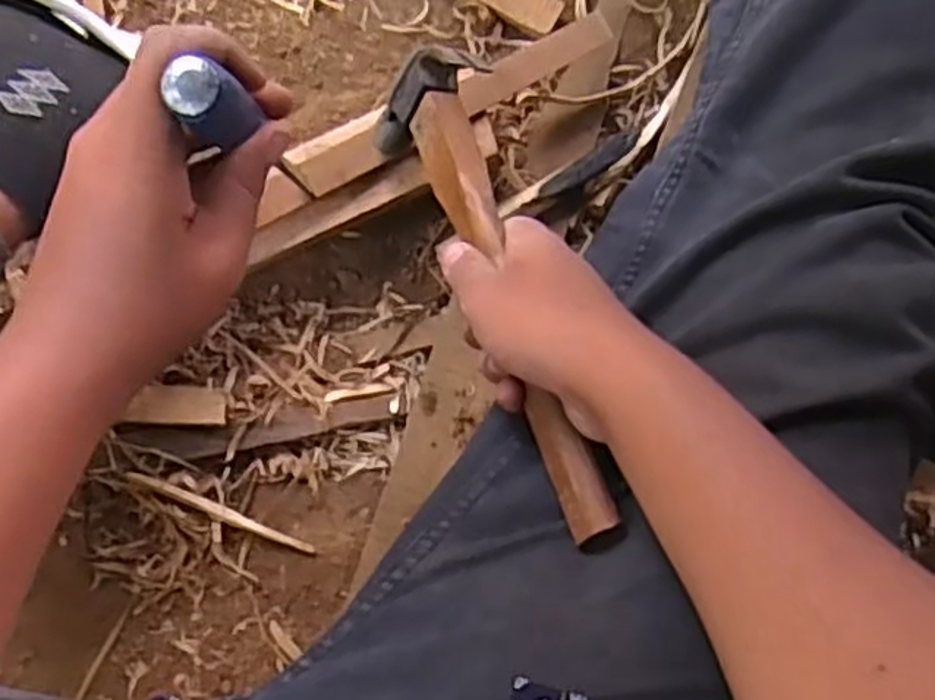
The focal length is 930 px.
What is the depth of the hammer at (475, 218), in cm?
47.5
